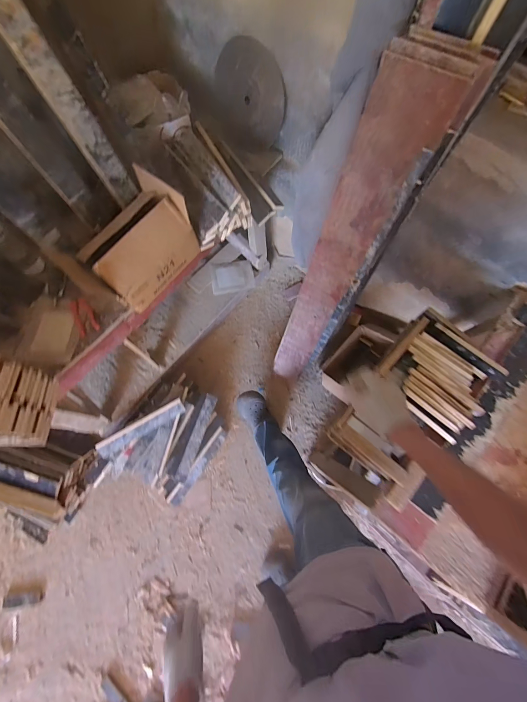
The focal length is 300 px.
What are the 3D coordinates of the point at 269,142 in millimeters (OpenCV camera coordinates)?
(22, -741, 1075)

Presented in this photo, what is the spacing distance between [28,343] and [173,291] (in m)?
0.692

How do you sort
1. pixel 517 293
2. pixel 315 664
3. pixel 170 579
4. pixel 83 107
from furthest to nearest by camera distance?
pixel 170 579 → pixel 517 293 → pixel 83 107 → pixel 315 664

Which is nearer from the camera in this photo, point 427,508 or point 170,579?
point 427,508

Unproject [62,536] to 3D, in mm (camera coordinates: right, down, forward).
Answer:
(-839, 777, 1264)

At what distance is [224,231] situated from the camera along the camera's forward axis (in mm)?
963

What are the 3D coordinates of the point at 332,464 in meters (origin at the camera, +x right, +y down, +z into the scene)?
(0.258, 0.427, 1.133)

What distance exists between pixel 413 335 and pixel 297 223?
0.620 metres

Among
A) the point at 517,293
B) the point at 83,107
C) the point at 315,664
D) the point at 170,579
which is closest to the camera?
the point at 315,664

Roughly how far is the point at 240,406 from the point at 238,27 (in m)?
1.265

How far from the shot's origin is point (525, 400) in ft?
2.658

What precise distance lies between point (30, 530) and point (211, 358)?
3.401 feet

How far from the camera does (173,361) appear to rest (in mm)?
1392

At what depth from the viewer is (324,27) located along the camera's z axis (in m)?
0.713

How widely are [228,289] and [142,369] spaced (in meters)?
0.549

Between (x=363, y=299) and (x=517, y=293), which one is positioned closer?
(x=517, y=293)

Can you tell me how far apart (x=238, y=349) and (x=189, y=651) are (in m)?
1.170

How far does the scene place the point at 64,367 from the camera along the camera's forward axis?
867mm

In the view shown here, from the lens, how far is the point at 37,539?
49.34 inches

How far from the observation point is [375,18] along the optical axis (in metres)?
0.586

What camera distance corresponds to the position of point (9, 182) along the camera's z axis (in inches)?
29.11

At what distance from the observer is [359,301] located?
142.9 centimetres

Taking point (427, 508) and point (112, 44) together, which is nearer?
point (427, 508)
